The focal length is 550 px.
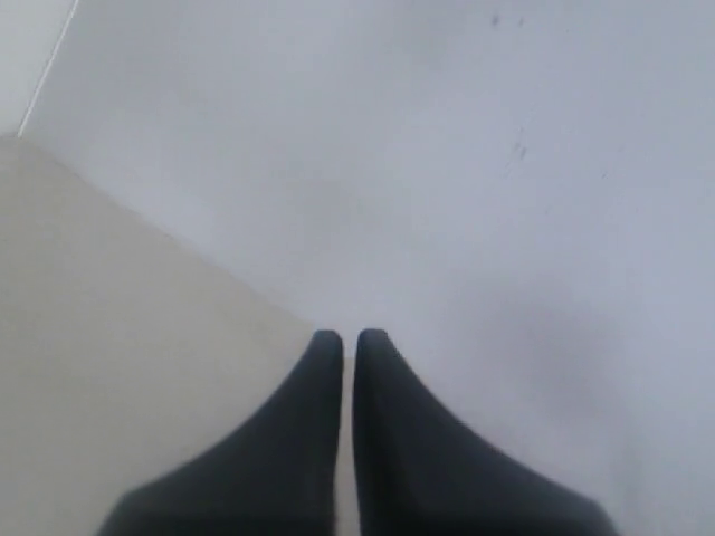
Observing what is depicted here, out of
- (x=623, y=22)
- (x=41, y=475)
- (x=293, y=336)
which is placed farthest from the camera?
(x=293, y=336)

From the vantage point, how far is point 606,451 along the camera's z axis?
2.280 feet

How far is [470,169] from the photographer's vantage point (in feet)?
2.035

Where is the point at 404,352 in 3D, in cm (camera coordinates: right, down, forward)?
(6.3, 13.9, 70.0)

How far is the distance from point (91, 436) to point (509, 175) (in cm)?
47.3

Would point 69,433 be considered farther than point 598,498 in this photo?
No

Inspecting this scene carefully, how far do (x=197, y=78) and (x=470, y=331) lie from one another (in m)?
0.441

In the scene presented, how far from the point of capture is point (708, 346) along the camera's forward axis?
63.9 cm

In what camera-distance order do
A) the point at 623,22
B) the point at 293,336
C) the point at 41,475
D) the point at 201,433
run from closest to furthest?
the point at 41,475 → the point at 201,433 → the point at 623,22 → the point at 293,336

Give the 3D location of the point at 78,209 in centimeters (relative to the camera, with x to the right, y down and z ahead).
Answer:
(-32.1, -3.9, 64.3)

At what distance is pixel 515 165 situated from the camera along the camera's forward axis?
61.2 centimetres

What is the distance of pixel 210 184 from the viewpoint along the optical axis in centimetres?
67.2

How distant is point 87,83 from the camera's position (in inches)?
25.82

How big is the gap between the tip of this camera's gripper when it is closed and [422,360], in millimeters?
597

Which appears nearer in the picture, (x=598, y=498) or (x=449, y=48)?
(x=449, y=48)

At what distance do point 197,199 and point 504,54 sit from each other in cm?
39.2

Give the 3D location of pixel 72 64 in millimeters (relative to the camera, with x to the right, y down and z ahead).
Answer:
(-332, -210, 652)

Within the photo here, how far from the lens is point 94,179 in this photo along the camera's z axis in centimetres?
69.2

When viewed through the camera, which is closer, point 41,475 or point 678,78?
point 41,475

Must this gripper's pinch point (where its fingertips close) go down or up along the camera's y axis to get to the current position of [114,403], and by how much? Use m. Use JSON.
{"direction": "down", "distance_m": 0.089}

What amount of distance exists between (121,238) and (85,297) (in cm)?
14.3

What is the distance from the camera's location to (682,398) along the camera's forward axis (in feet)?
2.168

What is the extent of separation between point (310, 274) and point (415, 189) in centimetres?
17.0

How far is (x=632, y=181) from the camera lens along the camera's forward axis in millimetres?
596

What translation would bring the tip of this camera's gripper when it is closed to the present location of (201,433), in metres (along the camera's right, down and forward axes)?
(-0.124, 0.119, 0.319)

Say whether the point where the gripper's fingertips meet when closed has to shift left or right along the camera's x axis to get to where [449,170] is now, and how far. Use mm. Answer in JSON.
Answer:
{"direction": "right", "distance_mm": 105}

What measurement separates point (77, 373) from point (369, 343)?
389 mm
